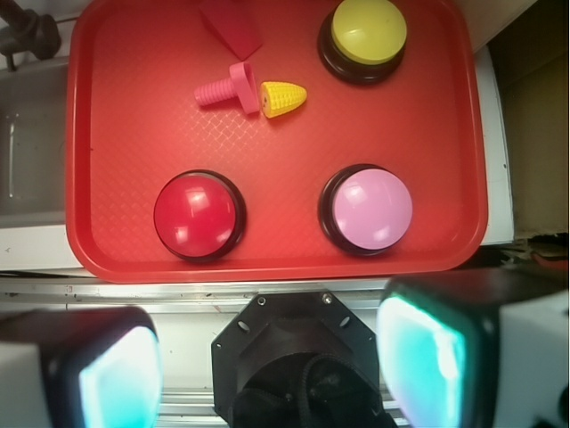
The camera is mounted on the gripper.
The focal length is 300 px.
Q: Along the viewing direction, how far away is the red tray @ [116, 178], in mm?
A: 286 millimetres
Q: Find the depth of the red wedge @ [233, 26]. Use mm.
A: 292 millimetres
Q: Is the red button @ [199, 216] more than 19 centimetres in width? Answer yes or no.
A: no
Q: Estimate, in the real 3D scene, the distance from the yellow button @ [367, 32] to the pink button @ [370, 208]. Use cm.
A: 16.1 centimetres
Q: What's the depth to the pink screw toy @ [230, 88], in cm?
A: 27.0 centimetres
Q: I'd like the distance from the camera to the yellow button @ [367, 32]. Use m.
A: 0.259 metres
